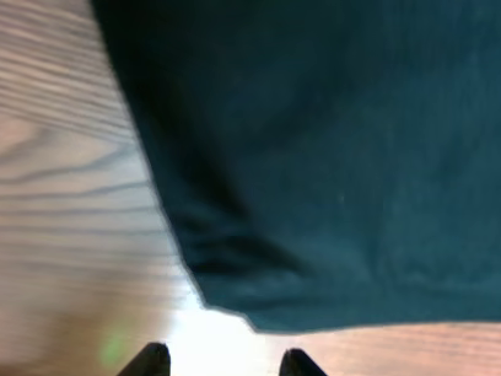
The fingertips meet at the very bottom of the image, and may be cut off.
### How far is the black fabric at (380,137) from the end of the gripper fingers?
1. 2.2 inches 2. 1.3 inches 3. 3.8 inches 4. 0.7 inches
3. 3.8 inches

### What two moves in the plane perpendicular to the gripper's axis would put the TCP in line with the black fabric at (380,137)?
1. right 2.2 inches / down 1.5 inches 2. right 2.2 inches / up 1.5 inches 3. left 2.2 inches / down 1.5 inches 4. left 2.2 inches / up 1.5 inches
2. right 2.2 inches / up 1.5 inches

